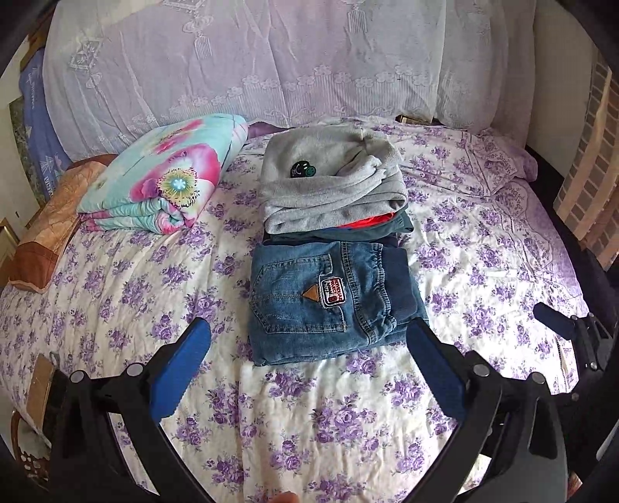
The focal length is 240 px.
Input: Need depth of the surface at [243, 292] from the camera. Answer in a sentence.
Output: Measured from the camera, the surface at [243, 292] is 37.4 cm away.
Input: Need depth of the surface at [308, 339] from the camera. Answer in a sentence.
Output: Measured from the camera, the surface at [308, 339] is 27.6 cm away.
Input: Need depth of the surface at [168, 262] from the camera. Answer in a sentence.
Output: Measured from the camera, the surface at [168, 262] is 40.1 cm away.
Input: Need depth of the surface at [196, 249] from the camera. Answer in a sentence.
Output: Measured from the camera, the surface at [196, 249] is 42.6 cm away.
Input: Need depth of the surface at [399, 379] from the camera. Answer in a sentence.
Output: Measured from the camera, the surface at [399, 379] is 27.6 cm away.
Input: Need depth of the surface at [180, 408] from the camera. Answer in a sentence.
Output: Measured from the camera, the surface at [180, 408] is 24.7 cm away.
